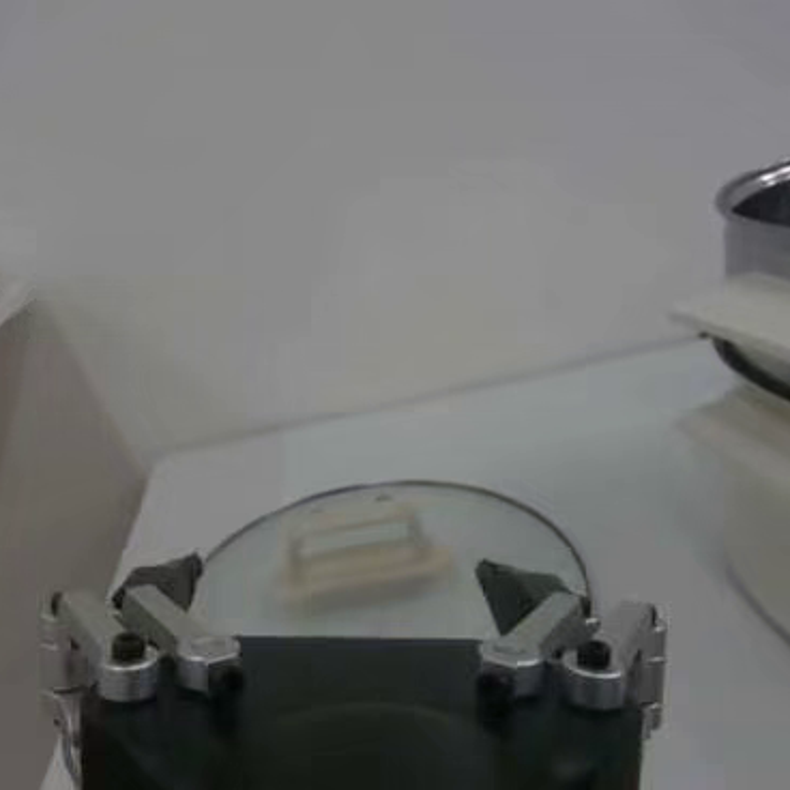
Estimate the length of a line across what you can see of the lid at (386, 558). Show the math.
True size ≈ 27.0 cm
Edge pixels: (212, 556), (583, 562)
Apparent size = √((583 - 212)² + (562 - 556)²) = 371 px
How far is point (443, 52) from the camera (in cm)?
61.2
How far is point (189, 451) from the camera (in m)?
0.74
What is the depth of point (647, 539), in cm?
46.7
